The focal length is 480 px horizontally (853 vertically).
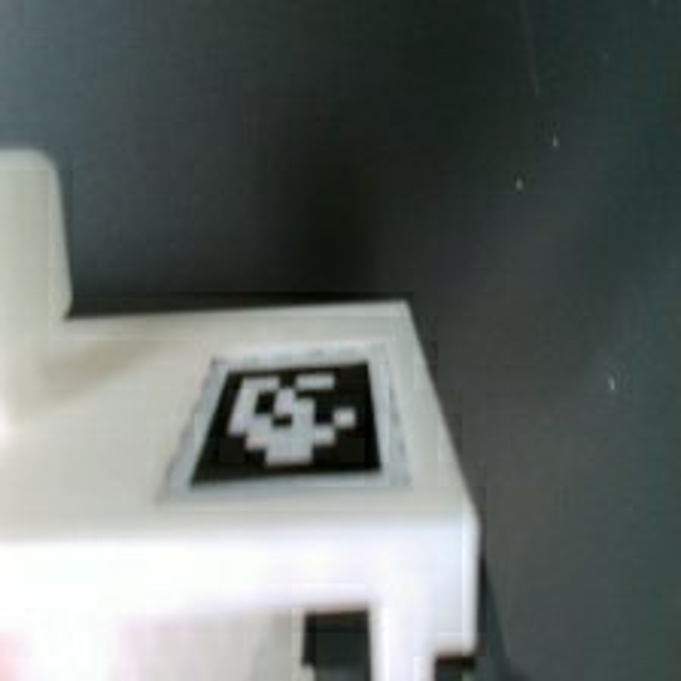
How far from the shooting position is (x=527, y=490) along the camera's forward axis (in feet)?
0.411

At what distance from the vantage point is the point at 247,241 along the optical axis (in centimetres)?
10.8

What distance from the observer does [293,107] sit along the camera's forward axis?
0.104m

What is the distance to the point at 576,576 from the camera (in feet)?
0.431

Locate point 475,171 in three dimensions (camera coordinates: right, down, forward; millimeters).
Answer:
(30, -21, 110)

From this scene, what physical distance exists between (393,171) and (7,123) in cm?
8.1

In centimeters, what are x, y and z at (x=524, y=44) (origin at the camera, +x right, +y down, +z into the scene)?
(3.9, -3.6, 10.6)

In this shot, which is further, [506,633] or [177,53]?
[506,633]

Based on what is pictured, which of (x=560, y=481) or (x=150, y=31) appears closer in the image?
(x=150, y=31)

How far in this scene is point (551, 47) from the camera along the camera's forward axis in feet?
0.350

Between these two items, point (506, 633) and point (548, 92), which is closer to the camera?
point (548, 92)

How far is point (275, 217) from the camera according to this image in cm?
10.7

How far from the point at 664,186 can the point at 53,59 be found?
5.39 inches

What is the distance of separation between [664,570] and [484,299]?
0.072 metres

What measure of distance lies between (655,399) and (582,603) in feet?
0.120

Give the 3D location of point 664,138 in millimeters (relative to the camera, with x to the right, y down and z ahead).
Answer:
(75, -26, 113)

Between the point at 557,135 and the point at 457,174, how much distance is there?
0.024 m

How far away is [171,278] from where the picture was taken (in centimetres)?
10.7

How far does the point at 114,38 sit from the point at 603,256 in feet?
0.371

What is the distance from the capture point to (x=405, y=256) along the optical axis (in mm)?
112

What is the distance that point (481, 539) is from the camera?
0.415 ft
